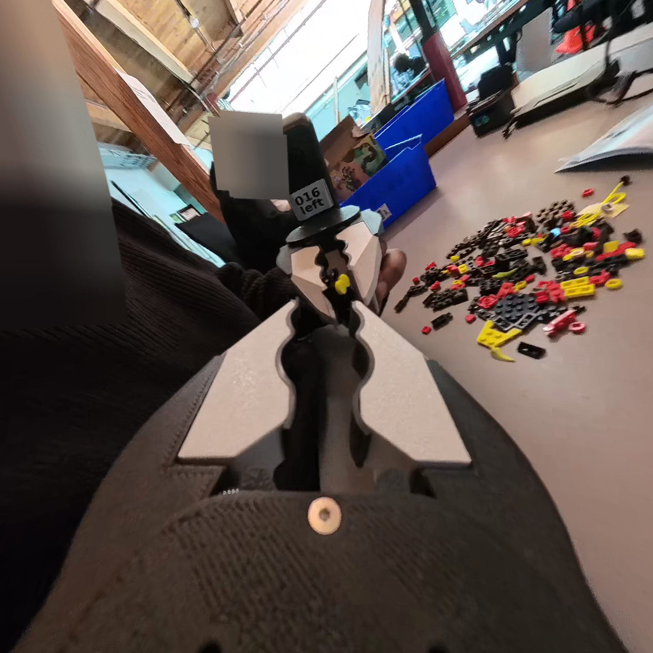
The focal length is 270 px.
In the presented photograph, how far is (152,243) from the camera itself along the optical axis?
31.0 centimetres

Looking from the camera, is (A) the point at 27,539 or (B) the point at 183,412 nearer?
(B) the point at 183,412

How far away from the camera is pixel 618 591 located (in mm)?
113

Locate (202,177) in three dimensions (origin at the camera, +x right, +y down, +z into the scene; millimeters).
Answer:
(-771, -932, 1708)

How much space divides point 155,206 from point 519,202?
17.334ft

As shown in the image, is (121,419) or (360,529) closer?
(360,529)

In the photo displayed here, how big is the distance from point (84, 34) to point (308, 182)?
2244 millimetres

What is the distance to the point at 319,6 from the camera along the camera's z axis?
479.3 centimetres

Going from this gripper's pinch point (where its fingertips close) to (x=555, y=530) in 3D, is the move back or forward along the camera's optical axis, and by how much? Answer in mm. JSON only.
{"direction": "back", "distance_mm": 101}

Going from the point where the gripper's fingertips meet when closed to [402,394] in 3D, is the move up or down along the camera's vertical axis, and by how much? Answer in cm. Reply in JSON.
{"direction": "down", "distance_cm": 3.4}

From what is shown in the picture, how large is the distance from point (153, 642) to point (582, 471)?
0.194 m

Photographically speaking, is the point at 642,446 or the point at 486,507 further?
the point at 642,446

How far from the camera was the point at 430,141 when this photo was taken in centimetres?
77.8

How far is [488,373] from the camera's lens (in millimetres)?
215

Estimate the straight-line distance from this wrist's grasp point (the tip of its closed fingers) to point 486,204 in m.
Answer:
0.376

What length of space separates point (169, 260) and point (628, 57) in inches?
29.63

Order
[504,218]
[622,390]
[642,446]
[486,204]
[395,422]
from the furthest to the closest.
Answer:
[486,204] > [504,218] > [622,390] > [642,446] > [395,422]

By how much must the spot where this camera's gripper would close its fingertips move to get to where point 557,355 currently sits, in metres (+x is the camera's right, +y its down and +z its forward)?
(0.162, 0.035, 0.040)

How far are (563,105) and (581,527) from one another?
0.618 metres

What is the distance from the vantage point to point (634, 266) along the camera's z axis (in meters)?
0.201

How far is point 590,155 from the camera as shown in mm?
304

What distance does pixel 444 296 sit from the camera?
31.0 cm

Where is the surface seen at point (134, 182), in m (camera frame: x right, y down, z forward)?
(-3.025, -2.273, 4.324)

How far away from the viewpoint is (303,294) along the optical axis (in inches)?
7.03

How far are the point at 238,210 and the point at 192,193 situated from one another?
42.42 inches

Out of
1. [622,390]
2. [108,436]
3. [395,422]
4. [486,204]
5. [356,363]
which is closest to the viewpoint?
[395,422]

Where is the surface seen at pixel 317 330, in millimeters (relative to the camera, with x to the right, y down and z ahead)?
(-15, 7, 466)
